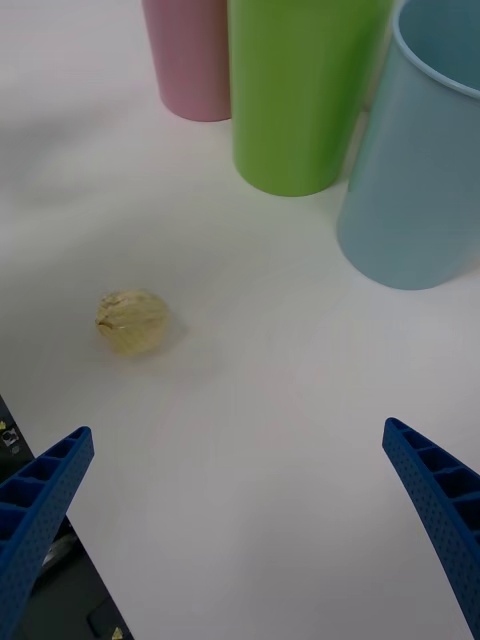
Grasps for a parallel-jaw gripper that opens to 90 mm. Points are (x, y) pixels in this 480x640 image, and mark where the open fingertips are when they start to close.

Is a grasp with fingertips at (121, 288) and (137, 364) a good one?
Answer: Yes

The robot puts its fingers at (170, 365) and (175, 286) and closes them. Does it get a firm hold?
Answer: No

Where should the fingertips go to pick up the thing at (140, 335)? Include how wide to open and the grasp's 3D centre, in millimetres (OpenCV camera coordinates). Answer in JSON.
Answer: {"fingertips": [[133, 366], [135, 286]], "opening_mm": 86, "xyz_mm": [-98, 1, 380]}

